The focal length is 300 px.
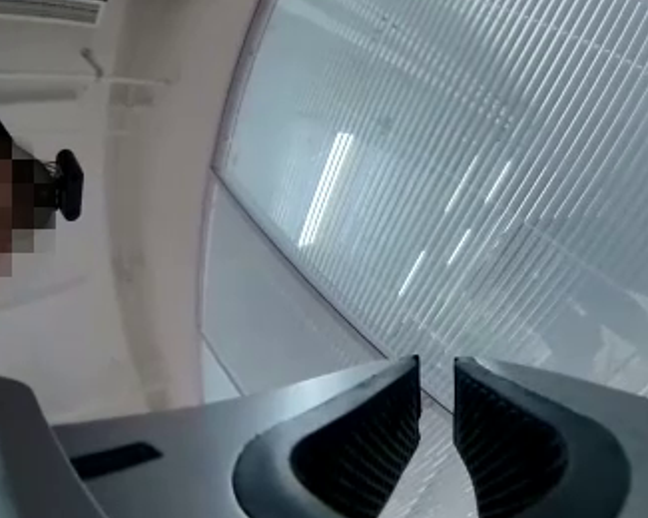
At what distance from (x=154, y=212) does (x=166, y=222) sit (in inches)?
7.27

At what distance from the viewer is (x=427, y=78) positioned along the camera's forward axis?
0.54 meters

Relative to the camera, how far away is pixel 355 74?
2.192 feet

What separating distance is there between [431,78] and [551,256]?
445mm

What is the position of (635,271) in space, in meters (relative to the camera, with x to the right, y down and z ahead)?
(0.520, 0.050, 0.341)

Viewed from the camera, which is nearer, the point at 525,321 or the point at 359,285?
the point at 525,321

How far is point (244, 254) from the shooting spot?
1217 millimetres

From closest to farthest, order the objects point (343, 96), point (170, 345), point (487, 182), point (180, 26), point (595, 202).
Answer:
point (595, 202) → point (487, 182) → point (343, 96) → point (180, 26) → point (170, 345)

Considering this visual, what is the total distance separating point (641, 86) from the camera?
9.86 inches

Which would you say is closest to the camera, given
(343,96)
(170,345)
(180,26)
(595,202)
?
(595,202)

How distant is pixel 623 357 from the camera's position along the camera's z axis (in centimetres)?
38.9

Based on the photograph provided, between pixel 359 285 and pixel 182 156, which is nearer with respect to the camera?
pixel 359 285

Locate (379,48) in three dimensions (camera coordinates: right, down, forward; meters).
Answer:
(0.103, -0.494, 0.601)

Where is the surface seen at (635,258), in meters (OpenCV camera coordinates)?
(0.516, 0.024, 0.336)

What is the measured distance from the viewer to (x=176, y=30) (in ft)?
4.70

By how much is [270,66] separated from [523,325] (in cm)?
104.3

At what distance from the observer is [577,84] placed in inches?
12.97

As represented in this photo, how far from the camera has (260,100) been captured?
96.7 cm

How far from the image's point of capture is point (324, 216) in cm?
85.7

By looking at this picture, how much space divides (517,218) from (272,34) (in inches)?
37.54

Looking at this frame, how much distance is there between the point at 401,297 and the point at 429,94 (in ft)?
1.59

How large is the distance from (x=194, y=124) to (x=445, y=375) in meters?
1.41

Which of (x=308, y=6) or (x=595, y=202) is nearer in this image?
(x=595, y=202)
